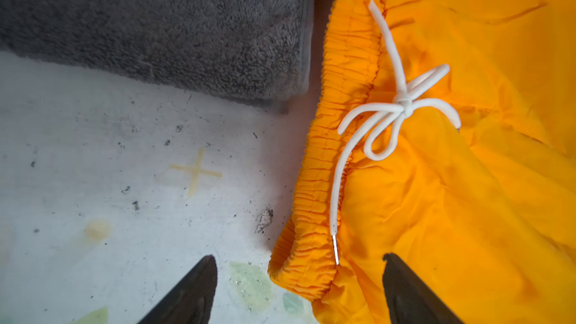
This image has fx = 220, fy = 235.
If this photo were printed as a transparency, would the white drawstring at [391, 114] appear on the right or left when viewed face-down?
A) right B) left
B
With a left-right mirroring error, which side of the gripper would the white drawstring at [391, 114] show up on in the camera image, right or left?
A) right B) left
B
